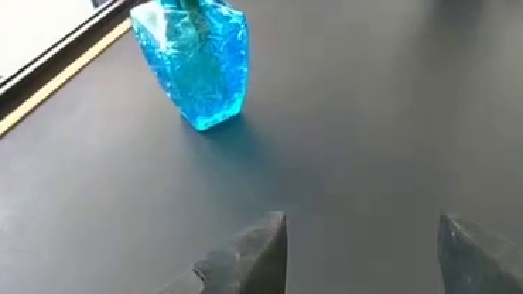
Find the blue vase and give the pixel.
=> 195,51
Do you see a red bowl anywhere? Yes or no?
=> no
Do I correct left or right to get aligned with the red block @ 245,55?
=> I don't see the red block anywhere in the frame.
